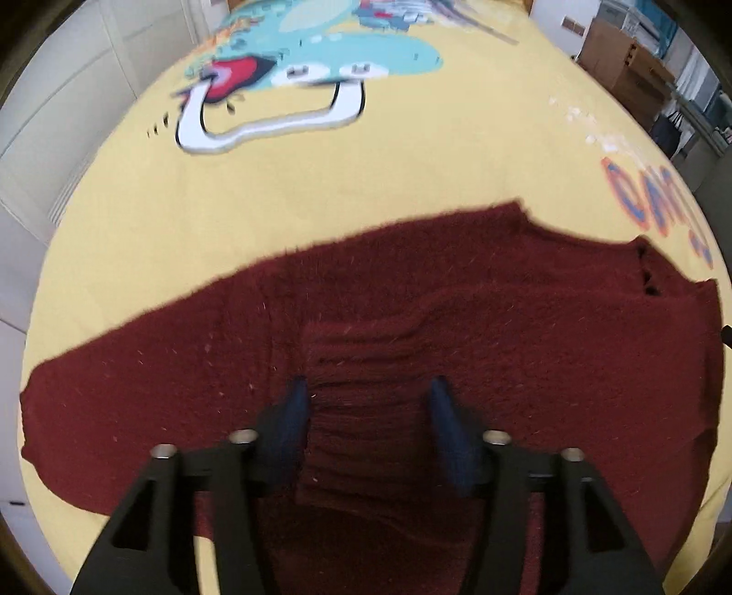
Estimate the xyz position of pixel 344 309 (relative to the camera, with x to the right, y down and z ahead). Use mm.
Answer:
(-13, 0, 147)

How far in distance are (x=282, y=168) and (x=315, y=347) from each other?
177 mm

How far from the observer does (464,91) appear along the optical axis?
28.4 cm

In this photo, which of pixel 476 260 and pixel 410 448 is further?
pixel 476 260

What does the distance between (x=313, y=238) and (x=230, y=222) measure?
7.8 centimetres

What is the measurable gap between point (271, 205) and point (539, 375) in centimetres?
22.5

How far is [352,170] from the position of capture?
0.727 feet

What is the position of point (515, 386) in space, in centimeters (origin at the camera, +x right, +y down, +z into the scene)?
(7.5, 4.0, 13.0)

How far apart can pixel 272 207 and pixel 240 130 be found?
14.4cm

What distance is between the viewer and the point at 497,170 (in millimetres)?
224

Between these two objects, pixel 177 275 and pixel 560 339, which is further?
pixel 177 275

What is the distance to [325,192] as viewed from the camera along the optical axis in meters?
0.214

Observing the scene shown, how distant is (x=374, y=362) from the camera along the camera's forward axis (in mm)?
134

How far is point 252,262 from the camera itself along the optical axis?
0.639ft

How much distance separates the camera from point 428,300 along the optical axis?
146 millimetres

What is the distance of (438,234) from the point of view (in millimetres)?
165
